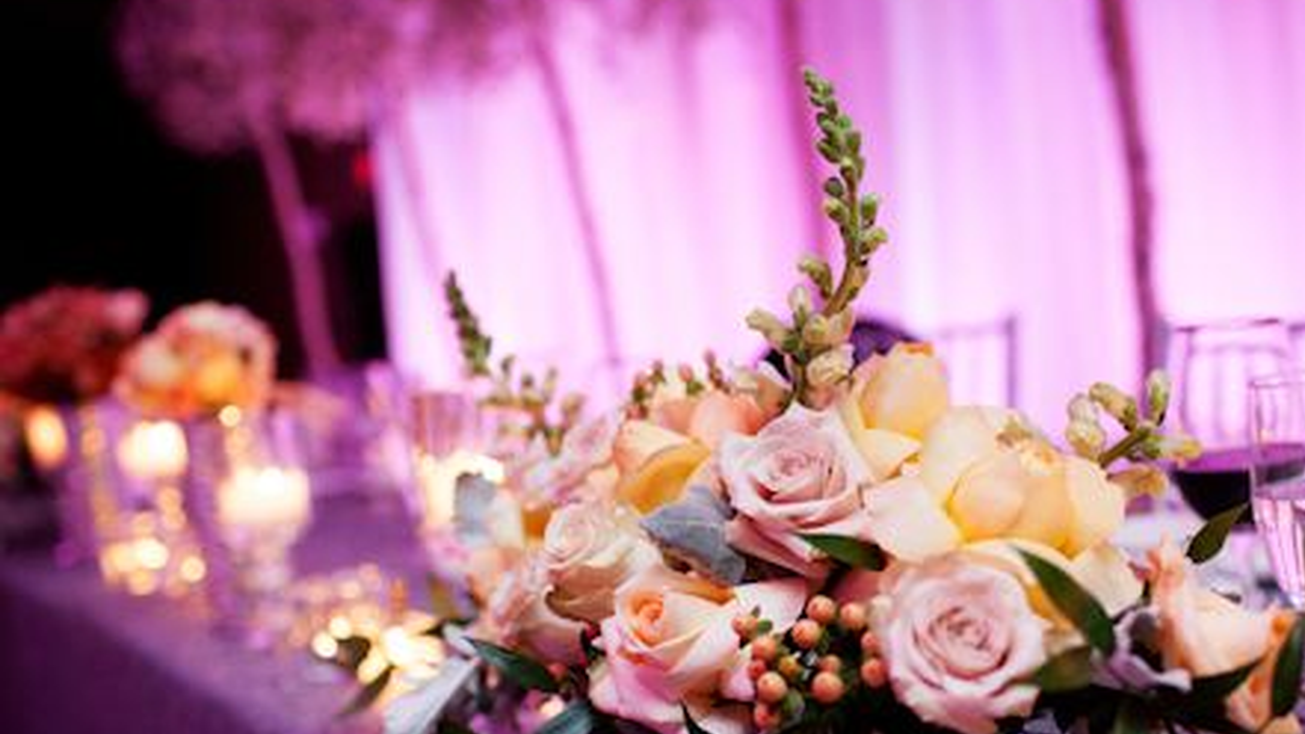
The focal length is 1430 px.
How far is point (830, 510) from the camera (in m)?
0.59
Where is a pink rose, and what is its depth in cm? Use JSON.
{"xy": [685, 652], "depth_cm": 58.6}
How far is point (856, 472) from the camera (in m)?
0.59
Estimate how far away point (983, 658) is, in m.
0.52
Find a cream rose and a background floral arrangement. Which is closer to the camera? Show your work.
Cream rose: pixel (992, 492), depth ≈ 56.1 cm
Background floral arrangement: pixel (199, 362), depth ≈ 160.7 cm
Compare the depths: 56.1 < 160.7
Answer: cream rose
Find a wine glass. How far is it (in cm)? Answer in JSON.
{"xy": [1303, 475], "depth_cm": 72.8}
